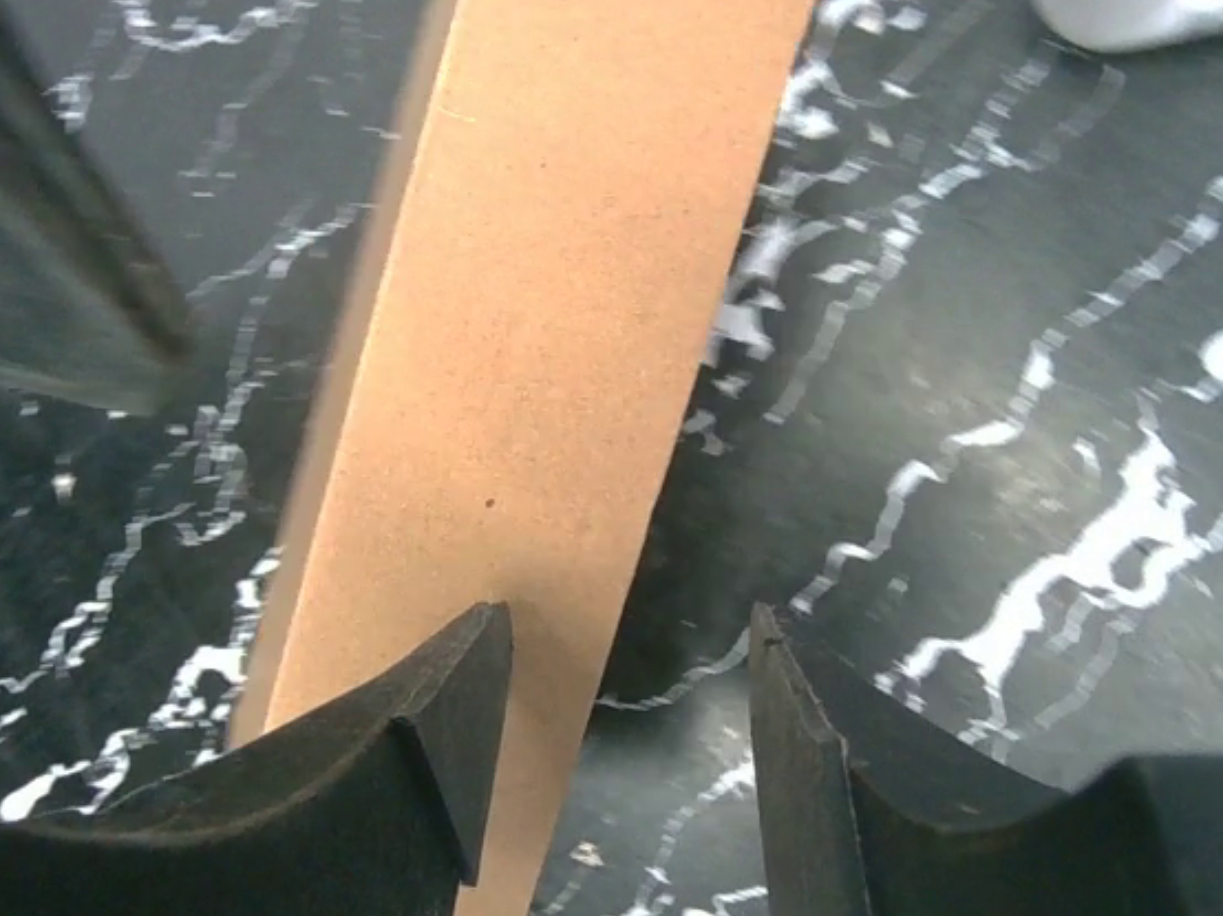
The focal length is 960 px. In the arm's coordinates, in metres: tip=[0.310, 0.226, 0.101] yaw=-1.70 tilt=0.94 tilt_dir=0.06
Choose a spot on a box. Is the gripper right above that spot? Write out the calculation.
Box: pixel (597, 76)
Where the gripper would land: (724, 597)
Gap right in the picture ≈ 0.000 m
Gap up in the picture ≈ 0.082 m
Picture right, in the arm's axes = (cos(yaw), sin(yaw)) = (cos(-1.70), sin(-1.70)) = (-0.129, -0.992)
Picture up, in the arm's axes = (-sin(yaw), cos(yaw)) = (0.992, -0.129)
Move = gap right × picture right + gap up × picture up = 0.000 × (-0.129, -0.992) + 0.082 × (0.992, -0.129) = (0.081, -0.011) m
Target = tip + move = (0.310, 0.226) + (0.081, -0.011) = (0.391, 0.215) m
Length of the move = √(0.081² + (-0.011)²) = 0.082 m
Lined up (within 0.02 m)? 0.082 ≥ 0.02, so no
